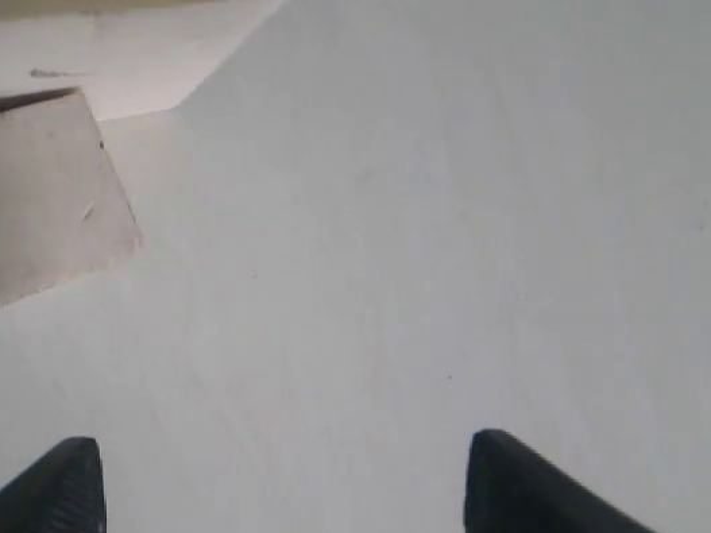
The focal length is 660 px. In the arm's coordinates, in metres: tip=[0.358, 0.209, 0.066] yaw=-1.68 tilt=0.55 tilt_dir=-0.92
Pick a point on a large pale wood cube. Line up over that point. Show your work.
Large pale wood cube: pixel (136, 54)
Going straight down, the gripper lands at: (153, 408)
Gap right in the image ≈ -0.020 m
Gap up in the image ≈ 0.087 m
Image right, in the arm's axes = (cos(yaw), sin(yaw)) = (cos(-1.68), sin(-1.68)) = (-0.109, -0.994)
Image up, in the arm's axes = (-sin(yaw), cos(yaw)) = (0.994, -0.109)
Move = gap right * image right + gap up * image up = -0.020 * (-0.109, -0.994) + 0.087 * (0.994, -0.109) = (0.089, 0.010) m
Goal = tip + move = (0.358, 0.209) + (0.089, 0.010) = (0.447, 0.219) m
Distance to move = sqrt(0.089^2 + 0.010^2) = 0.090 m
Lined up to begin with (within 0.02 m)? 0.090 >= 0.02, so no
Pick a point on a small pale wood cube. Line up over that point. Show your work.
Small pale wood cube: pixel (23, 185)
Going straight down, the gripper lands at: (153, 408)
Gap right in the image ≈ -0.041 m
Gap up in the image ≈ 0.058 m
Image right, in the arm's axes = (cos(yaw), sin(yaw)) = (cos(-1.68), sin(-1.68)) = (-0.109, -0.994)
Image up, in the arm's axes = (-sin(yaw), cos(yaw)) = (0.994, -0.109)
Move = gap right * image right + gap up * image up = -0.041 * (-0.109, -0.994) + 0.058 * (0.994, -0.109) = (0.062, 0.034) m
Goal = tip + move = (0.358, 0.209) + (0.062, 0.034) = (0.420, 0.243) m
Distance to move = sqrt(0.062^2 + 0.034^2) = 0.071 m
Lined up to begin with (within 0.02 m)? 0.071 >= 0.02, so no
